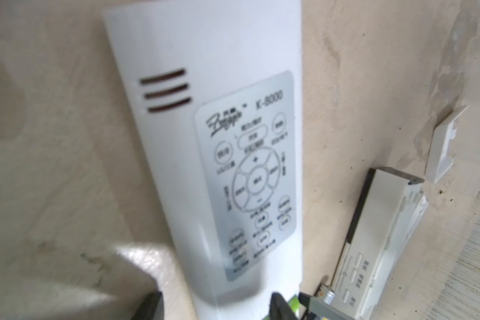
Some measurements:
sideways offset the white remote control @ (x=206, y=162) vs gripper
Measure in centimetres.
0.1 cm left
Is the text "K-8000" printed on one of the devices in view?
Yes, it is.
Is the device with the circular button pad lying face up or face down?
Face up.
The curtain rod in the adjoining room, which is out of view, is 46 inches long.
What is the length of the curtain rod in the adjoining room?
The curtain rod in the adjoining room is 46 inches long.
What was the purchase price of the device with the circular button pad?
The purchase price cannot be determined from the photo.
